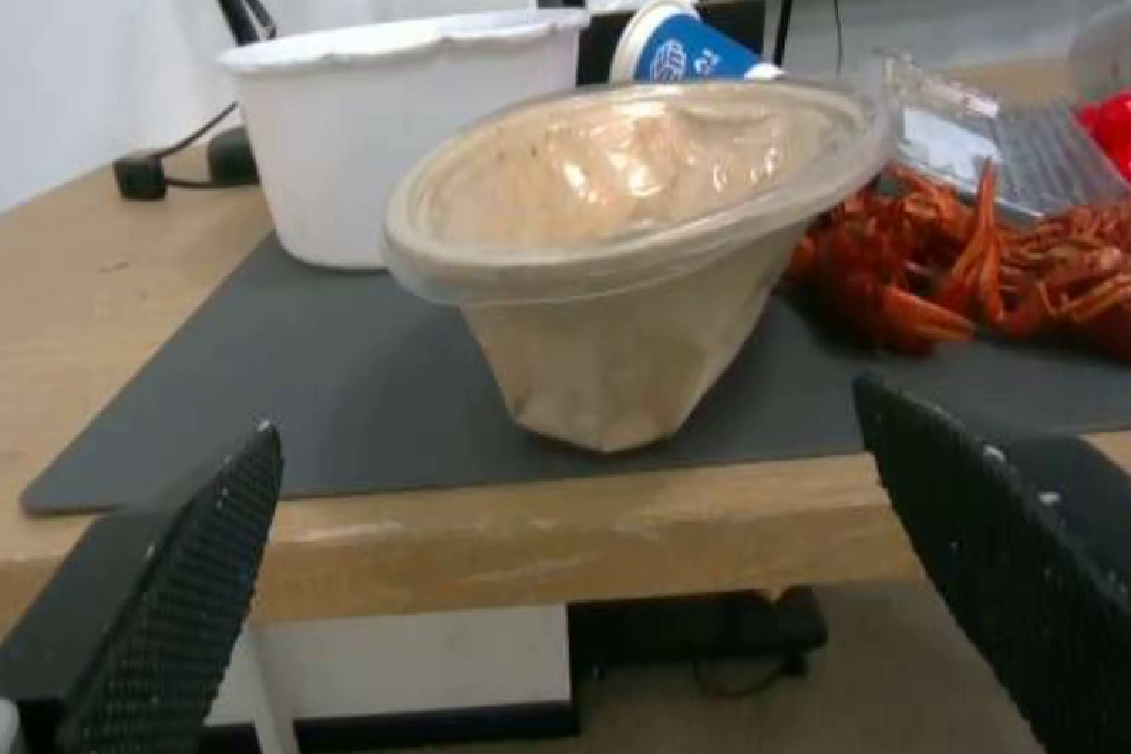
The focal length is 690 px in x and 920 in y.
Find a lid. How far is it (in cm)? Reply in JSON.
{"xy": [612, 187], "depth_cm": 29.6}
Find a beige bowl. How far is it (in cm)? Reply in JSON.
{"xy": [645, 265], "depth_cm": 15.4}
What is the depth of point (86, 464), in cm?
24.8
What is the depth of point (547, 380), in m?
0.205
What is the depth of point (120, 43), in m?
0.785
